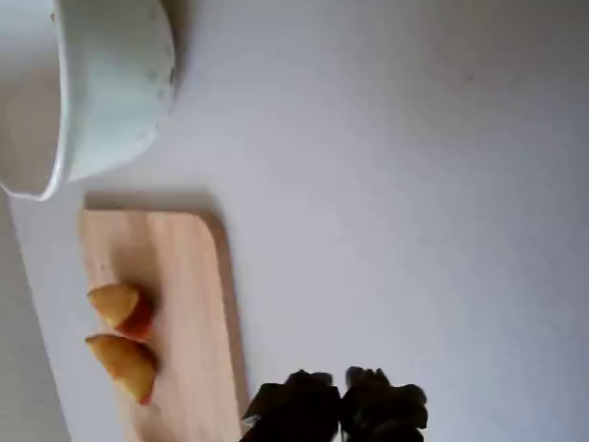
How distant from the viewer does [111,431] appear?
1.006 feet

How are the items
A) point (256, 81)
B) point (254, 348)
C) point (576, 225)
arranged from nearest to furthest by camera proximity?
point (576, 225)
point (256, 81)
point (254, 348)

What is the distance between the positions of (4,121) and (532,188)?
0.703 ft

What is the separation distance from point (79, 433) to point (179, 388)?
0.273m

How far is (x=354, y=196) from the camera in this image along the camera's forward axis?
0.127 meters

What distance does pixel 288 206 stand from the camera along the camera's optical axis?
5.62 inches

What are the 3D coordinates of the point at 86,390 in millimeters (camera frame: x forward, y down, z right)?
(314, 173, -212)

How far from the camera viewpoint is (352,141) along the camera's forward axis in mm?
123

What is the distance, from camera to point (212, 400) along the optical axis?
19.0 cm

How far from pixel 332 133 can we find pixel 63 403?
45.0 cm

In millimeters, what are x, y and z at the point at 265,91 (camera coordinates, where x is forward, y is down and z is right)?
(135, -51, -12)

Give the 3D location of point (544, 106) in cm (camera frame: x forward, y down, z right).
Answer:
(9.6, -3.0, 6.5)

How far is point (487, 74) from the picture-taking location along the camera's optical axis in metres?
0.101

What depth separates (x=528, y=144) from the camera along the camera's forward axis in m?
0.099

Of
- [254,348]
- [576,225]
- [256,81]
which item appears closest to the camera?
[576,225]

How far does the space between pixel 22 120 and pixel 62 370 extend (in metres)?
0.303

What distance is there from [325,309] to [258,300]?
3.7 cm

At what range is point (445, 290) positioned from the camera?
0.390 feet

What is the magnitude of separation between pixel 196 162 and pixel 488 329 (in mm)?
138

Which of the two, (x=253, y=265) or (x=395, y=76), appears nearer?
(x=395, y=76)

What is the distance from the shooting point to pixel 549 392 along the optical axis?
0.359 feet

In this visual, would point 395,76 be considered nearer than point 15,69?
Yes

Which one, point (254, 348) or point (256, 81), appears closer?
point (256, 81)
